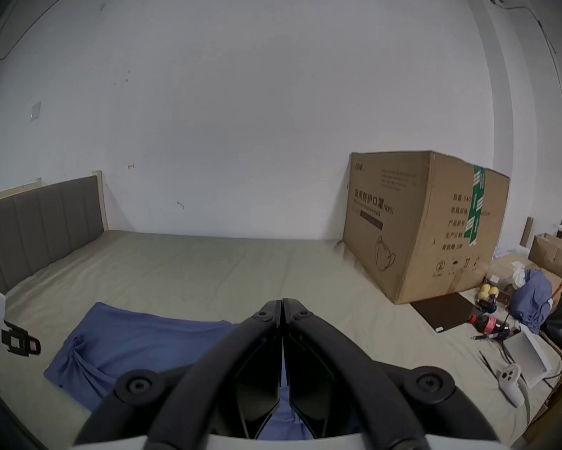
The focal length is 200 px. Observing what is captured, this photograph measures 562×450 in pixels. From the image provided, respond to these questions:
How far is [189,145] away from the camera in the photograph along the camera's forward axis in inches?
37.77

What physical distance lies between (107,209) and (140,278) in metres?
0.79

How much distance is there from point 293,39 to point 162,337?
4.557 ft

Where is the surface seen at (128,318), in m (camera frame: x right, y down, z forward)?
(-0.429, 0.268, 0.435)

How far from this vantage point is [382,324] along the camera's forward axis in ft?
1.64

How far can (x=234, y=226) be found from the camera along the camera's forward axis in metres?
1.11

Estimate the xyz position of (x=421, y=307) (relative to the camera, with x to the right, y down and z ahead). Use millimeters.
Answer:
(469, 288, 550)

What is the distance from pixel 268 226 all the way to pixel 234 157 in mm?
412

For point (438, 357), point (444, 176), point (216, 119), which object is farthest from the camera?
point (216, 119)

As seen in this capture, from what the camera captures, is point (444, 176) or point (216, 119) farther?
point (216, 119)

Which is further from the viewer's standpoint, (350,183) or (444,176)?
(350,183)

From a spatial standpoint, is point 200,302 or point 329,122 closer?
point 200,302

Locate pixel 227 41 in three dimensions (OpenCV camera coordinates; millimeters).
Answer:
(-300, -986, 782)

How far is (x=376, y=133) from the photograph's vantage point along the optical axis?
38.85 inches

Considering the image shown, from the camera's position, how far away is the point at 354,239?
975mm

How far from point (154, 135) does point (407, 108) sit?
1480 millimetres

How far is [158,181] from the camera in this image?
1.00 m

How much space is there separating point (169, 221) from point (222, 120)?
0.64 m

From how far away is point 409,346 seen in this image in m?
0.40

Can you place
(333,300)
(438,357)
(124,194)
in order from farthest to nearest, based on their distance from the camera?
(124,194)
(333,300)
(438,357)

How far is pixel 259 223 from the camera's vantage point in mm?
1112

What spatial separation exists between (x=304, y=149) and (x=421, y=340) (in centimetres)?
95.8

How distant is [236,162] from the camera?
1005 millimetres
